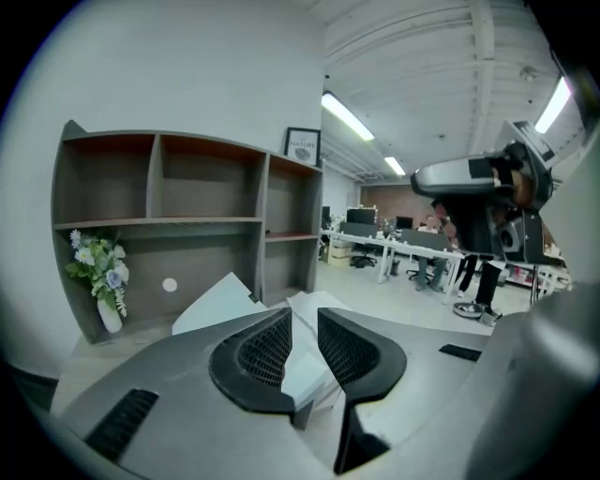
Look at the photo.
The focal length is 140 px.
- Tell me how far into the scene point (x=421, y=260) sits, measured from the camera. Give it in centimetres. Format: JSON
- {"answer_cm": 201.9}
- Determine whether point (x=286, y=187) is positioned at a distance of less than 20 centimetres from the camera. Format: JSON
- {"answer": false}
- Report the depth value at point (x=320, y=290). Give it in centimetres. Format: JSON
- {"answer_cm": 201.3}
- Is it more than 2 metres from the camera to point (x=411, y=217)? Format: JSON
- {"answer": true}
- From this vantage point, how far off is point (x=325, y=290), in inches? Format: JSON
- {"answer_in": 79.8}
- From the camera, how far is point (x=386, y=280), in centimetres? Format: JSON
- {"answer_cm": 235.7}
